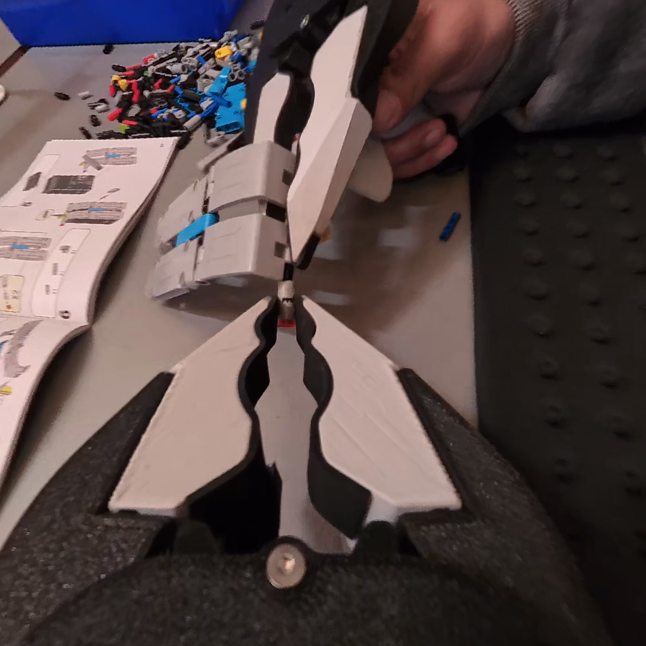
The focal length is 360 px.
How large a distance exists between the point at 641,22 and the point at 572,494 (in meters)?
0.24

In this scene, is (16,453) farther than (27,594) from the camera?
Yes

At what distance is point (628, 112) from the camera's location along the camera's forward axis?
23.5cm

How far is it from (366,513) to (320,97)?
5.98 inches

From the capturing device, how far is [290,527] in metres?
0.16

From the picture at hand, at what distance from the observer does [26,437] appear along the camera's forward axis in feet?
0.59

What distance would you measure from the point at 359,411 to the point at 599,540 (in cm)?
12.2

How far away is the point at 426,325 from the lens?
8.21 inches

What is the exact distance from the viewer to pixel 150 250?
0.24 metres

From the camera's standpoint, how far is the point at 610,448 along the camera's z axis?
15.5 cm

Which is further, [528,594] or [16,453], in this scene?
[16,453]

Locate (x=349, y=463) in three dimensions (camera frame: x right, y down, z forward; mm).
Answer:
(5, 28, 71)

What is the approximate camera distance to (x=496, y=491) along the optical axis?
6.8cm

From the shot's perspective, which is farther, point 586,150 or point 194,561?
point 586,150

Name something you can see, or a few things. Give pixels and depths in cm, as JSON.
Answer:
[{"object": "black studded mat", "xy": [581, 368], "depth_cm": 17.2}, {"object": "open instruction booklet", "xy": [25, 275], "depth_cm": 21.8}, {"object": "grey panel assembly", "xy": [233, 229], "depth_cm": 14.6}]

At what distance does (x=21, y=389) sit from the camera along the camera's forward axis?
17.6 centimetres

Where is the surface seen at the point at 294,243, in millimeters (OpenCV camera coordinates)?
(-13, -32, 145)

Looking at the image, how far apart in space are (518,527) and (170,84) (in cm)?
43.6
